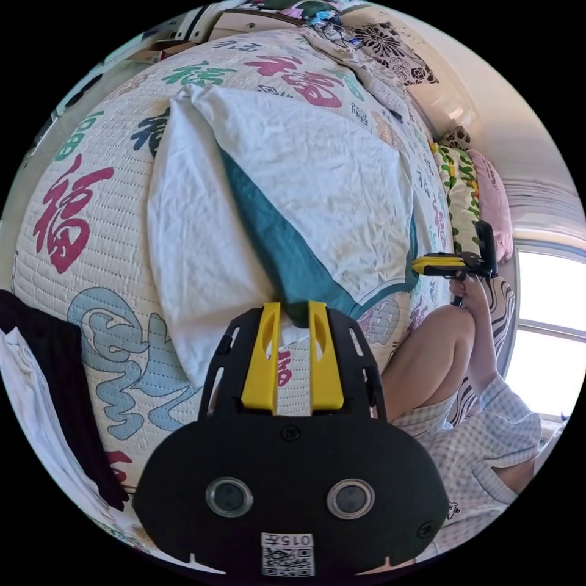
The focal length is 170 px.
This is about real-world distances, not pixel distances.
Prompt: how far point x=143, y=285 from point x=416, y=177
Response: 0.825 m

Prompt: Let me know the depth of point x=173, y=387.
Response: 0.156 m

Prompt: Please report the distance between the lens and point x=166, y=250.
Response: 0.143 m

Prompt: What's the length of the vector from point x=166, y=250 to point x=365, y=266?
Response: 0.290 m

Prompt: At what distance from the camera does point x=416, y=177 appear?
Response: 0.451 m

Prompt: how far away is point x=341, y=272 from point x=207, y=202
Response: 0.203 m

